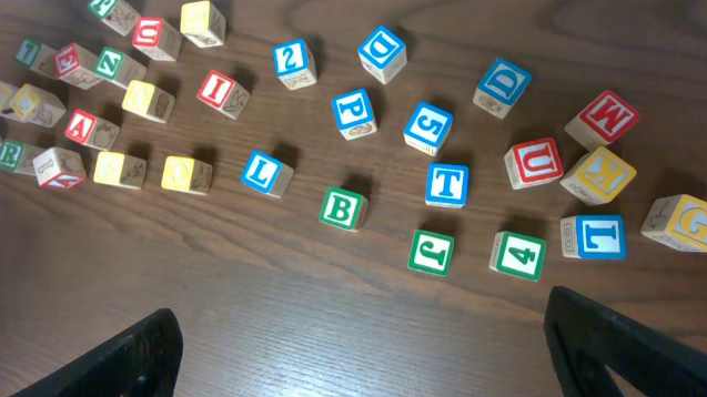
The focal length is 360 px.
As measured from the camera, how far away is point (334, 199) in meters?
0.292

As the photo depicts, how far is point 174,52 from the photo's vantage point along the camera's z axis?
1.210 ft

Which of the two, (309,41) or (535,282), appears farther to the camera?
(309,41)

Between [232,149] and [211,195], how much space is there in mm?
50

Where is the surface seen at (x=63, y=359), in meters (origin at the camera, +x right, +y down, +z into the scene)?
(-0.292, 0.163, 0.357)

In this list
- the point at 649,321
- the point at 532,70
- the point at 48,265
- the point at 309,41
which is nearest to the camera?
the point at 649,321

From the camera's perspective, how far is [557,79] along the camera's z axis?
30.0 cm

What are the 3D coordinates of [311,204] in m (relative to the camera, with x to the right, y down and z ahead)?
(-0.038, 0.006, 0.327)

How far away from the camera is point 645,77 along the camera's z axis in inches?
11.34

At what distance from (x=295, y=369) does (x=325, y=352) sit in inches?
1.23

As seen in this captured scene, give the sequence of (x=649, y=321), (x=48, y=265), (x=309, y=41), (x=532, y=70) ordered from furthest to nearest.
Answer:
1. (x=48, y=265)
2. (x=309, y=41)
3. (x=532, y=70)
4. (x=649, y=321)

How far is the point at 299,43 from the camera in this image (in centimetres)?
31.5

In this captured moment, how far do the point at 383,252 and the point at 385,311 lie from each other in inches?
1.93

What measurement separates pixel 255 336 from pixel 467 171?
0.758 ft

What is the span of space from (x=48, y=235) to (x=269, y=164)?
0.902 feet

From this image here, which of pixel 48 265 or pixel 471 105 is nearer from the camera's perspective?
pixel 471 105

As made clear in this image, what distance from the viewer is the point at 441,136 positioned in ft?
0.923

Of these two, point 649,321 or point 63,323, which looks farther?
point 63,323

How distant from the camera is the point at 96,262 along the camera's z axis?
1.194 feet

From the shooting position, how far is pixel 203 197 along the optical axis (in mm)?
349

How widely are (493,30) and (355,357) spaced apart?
1.008 ft

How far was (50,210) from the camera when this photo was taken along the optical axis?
1.258ft

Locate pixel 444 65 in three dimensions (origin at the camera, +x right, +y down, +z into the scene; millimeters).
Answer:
(81, -118, 319)
